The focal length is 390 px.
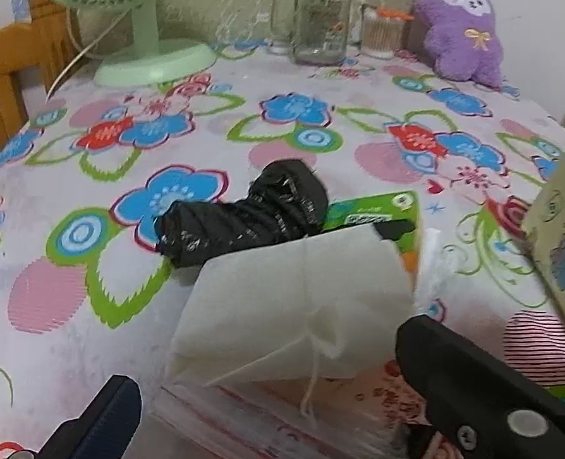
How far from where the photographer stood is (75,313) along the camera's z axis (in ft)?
0.621

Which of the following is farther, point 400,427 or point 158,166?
point 158,166

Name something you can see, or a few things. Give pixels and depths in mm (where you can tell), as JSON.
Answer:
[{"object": "small swab pot", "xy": [380, 30], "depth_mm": 525}, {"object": "black plastic bag roll", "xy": [243, 216], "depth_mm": 205}, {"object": "glass jar", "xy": [320, 11]}, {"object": "purple plush", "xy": [462, 19], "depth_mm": 476}, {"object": "folded white cloth", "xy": [292, 309]}]

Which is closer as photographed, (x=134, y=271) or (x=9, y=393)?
(x=9, y=393)

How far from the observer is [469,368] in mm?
70

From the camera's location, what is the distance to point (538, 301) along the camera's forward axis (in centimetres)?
20.1

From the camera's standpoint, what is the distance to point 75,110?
1.304 feet

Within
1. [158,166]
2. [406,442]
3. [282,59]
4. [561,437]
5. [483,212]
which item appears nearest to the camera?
[561,437]

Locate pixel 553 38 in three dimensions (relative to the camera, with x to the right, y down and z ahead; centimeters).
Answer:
(55.1, -41.6, 59.0)

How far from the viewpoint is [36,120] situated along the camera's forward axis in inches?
15.23

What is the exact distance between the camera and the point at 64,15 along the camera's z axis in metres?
0.474

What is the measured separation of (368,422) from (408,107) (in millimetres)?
352

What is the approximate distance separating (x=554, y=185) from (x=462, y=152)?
14.6 cm

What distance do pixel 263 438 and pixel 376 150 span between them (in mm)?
253

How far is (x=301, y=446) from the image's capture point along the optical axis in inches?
5.61

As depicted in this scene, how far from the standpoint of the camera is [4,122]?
57.4cm

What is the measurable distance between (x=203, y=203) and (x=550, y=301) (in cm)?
22.0

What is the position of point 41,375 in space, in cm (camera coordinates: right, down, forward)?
(-12.3, 7.0, 15.9)
